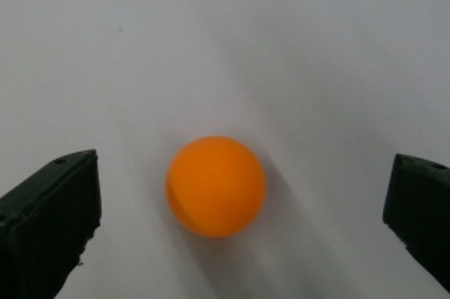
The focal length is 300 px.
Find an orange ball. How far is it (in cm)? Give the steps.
Position in the image: (216, 187)
Opposite edges: (215, 136), (215, 238)
Size in the image = 238 - 136 = 102 px
Physical size ≈ 3.9 cm
Depth = focal length · physical size / size in the image = 300 · 3.9 / 102 = 11.5 cm
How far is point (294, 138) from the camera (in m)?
0.145
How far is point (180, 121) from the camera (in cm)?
15.0
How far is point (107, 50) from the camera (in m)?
0.162
